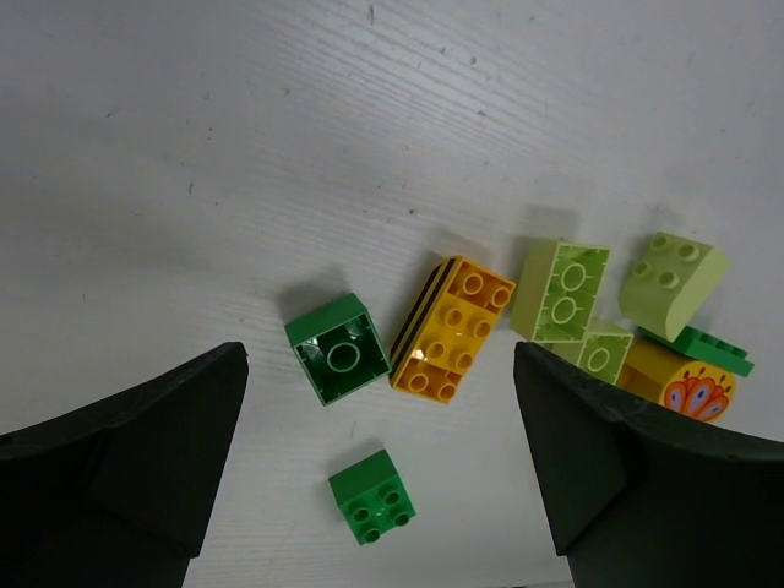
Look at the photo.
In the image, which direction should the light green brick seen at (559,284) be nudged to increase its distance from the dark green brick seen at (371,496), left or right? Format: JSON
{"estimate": "right"}

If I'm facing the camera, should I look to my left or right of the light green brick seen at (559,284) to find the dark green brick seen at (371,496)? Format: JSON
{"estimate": "right"}

